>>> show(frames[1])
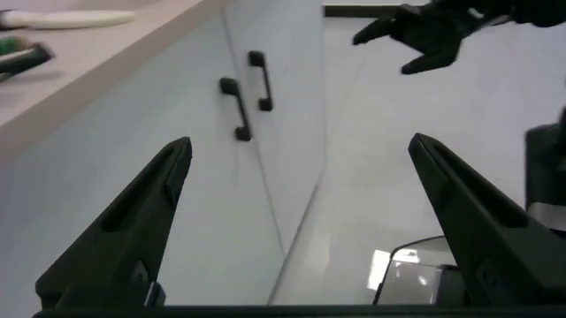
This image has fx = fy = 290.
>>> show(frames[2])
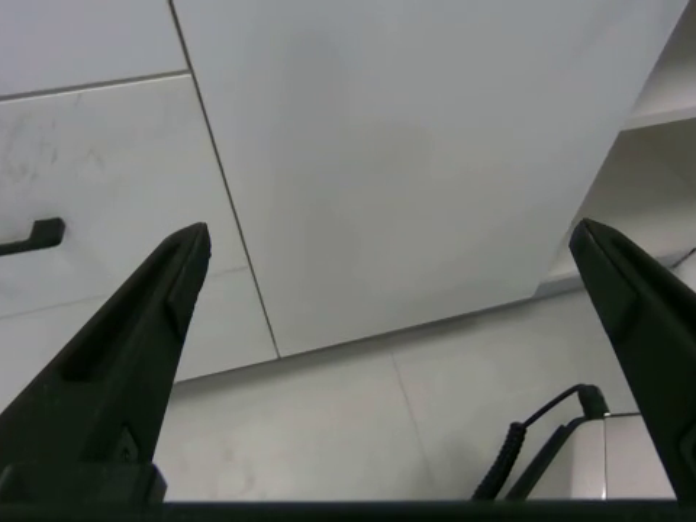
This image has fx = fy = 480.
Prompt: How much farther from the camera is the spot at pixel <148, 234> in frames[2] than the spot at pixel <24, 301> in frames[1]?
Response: 9.0 inches

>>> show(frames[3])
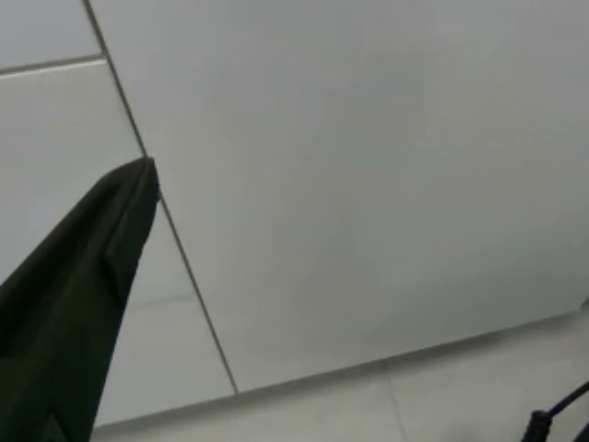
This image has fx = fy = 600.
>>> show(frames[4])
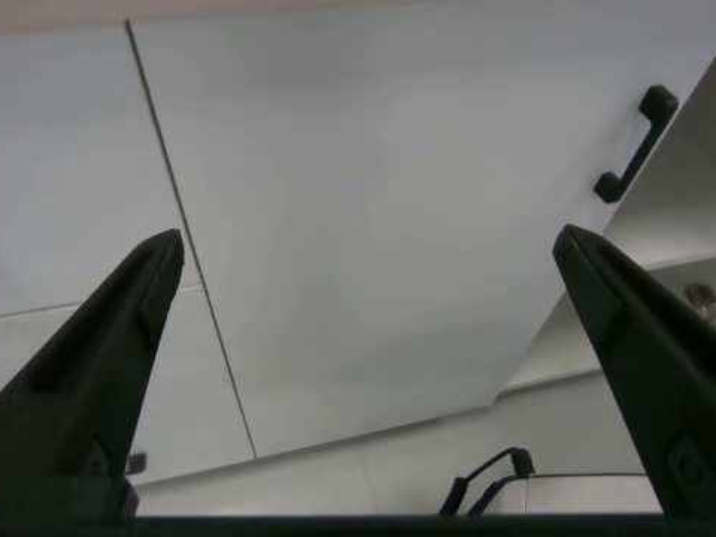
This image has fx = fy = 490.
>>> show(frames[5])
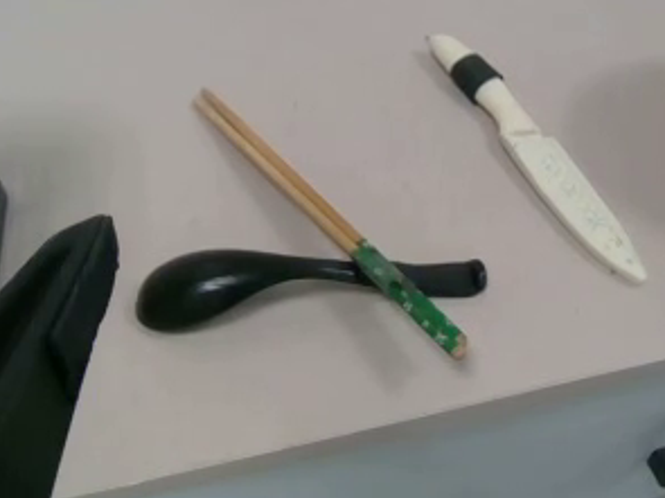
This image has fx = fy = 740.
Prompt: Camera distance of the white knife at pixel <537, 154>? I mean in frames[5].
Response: roughly 16.0 inches

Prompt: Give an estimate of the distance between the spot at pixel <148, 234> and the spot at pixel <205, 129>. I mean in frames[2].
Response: roughly 4.9 inches

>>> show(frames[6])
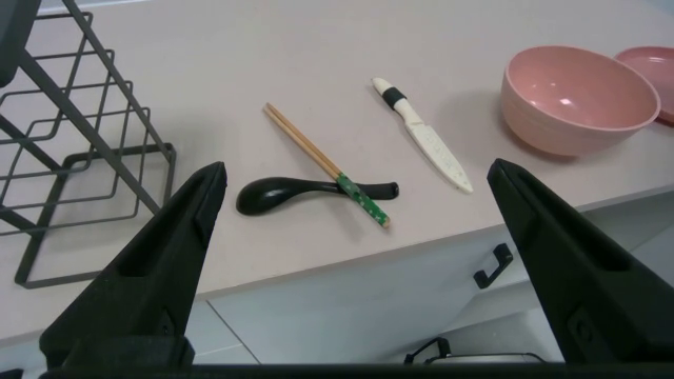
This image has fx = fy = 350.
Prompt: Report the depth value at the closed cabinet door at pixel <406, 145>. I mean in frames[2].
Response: roughly 16.7 inches

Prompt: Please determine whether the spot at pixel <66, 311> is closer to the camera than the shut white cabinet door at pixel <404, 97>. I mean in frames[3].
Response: yes

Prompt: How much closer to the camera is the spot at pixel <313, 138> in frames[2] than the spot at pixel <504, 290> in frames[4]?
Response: 5.7 inches

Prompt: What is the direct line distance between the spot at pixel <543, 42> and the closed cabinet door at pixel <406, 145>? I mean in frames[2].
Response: roughly 5.3 inches

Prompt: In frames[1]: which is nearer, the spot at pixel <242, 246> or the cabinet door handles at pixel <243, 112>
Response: the cabinet door handles at pixel <243, 112>

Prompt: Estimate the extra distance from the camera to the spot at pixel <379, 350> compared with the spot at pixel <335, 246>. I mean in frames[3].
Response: roughly 6.4 inches

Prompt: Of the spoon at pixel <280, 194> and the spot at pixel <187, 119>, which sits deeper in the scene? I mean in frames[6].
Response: the spot at pixel <187, 119>

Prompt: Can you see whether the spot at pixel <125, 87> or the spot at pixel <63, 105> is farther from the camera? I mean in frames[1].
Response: the spot at pixel <125, 87>

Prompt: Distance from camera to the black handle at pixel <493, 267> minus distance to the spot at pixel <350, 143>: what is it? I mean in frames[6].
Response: roughly 2.9 inches

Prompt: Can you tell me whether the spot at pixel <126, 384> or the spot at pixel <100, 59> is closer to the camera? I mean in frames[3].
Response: the spot at pixel <100, 59>

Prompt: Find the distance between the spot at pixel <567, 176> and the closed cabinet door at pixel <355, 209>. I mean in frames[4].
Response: roughly 7.4 inches

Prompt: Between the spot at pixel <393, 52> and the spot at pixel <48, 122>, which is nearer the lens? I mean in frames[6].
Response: the spot at pixel <48, 122>

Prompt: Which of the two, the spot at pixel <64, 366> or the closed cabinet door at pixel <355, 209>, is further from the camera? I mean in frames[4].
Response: the closed cabinet door at pixel <355, 209>

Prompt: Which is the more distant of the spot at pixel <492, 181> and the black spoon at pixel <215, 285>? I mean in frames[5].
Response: the spot at pixel <492, 181>

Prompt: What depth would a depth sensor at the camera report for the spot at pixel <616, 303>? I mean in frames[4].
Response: roughly 4.0 inches

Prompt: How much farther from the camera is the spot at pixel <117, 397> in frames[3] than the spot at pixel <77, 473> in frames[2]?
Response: 19.8 inches

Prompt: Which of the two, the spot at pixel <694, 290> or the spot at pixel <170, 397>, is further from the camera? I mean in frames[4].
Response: the spot at pixel <694, 290>

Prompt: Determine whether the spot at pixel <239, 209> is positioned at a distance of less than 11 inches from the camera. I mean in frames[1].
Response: no

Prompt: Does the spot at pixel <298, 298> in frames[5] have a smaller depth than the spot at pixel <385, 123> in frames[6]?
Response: yes

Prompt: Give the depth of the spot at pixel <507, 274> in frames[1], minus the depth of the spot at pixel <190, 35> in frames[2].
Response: -9.3 inches

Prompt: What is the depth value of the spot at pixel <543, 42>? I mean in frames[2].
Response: roughly 14.9 inches

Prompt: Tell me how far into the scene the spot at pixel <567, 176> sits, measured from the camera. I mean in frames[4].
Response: roughly 16.8 inches

